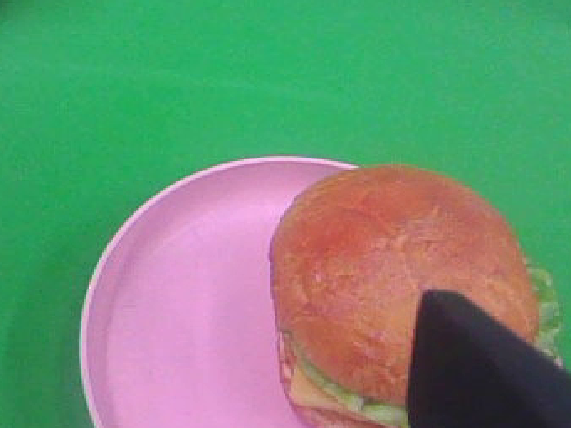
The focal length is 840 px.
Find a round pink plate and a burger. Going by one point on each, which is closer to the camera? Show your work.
Round pink plate: pixel (178, 373), depth ≈ 37.4 cm
Burger: pixel (395, 291), depth ≈ 30.8 cm
Compare the depths: 30.8 < 37.4
Closer: burger
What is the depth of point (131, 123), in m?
0.491
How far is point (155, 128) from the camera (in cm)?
48.9
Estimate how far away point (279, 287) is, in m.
0.332
